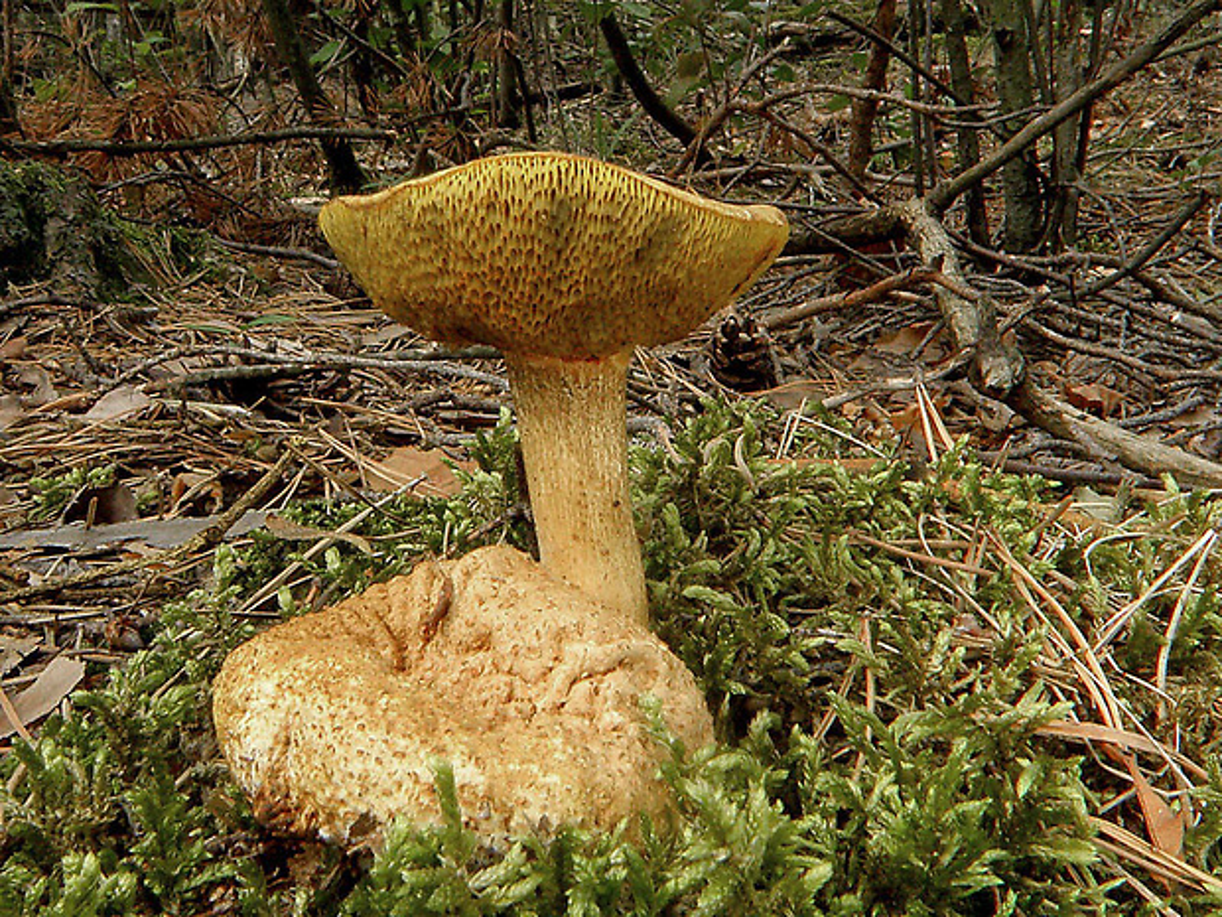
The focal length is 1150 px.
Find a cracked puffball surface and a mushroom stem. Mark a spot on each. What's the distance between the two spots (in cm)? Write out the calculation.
Cracked puffball surface: at (454, 705), depth ≈ 15.1 cm
Mushroom stem: at (580, 474), depth ≈ 16.9 cm
Difference across the image ≈ 3.4 cm
Depth difference = 16.9 - 15.1 = 1.8 cm
Total distance = √(difference across the image² + depth difference²) = √(3.4² + 1.8²) = 3.8 cm
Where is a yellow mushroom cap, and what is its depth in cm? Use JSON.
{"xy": [552, 253], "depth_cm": 14.3}
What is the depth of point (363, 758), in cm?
13.8
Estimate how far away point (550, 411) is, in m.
0.168
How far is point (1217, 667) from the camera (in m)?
0.173
